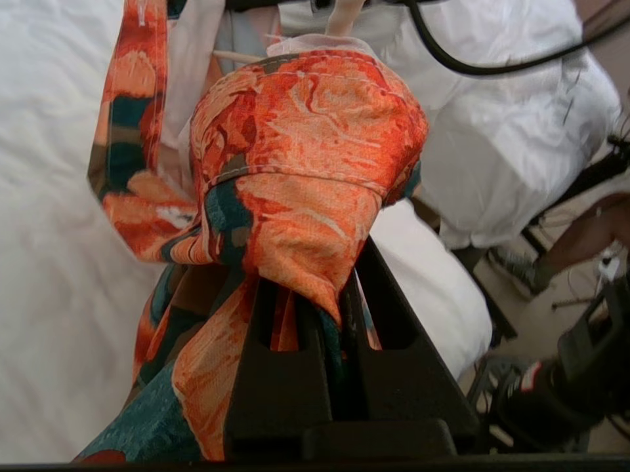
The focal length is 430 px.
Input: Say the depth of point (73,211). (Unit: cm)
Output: 40.2 cm
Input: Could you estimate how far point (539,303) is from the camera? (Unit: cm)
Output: 169.5 cm
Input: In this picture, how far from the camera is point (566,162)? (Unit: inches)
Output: 42.6 in
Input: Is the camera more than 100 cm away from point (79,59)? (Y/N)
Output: N
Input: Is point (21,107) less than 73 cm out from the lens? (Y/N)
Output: Y
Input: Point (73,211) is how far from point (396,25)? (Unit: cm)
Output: 87.4 cm
